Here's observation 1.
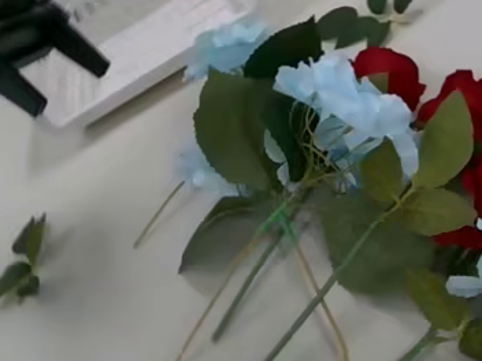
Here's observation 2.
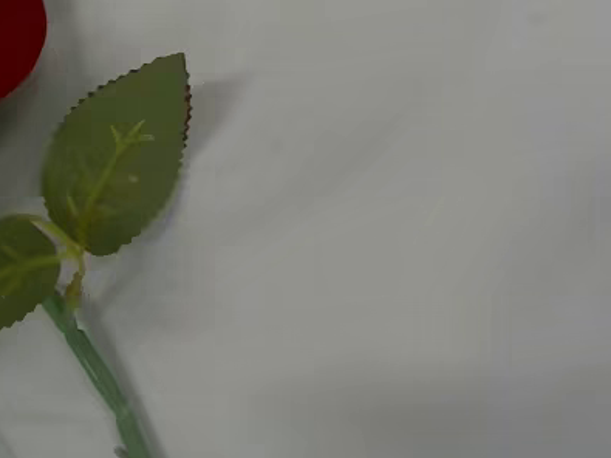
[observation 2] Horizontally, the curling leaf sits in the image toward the left.
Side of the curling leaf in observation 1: right.
